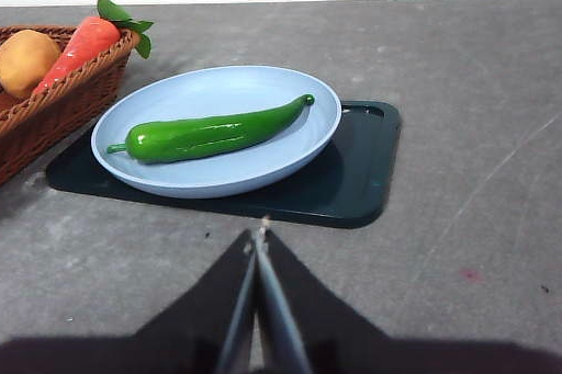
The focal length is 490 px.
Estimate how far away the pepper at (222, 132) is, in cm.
39.0
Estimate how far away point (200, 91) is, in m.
0.47
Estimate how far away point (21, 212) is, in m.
0.36
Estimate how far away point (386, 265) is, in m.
0.28
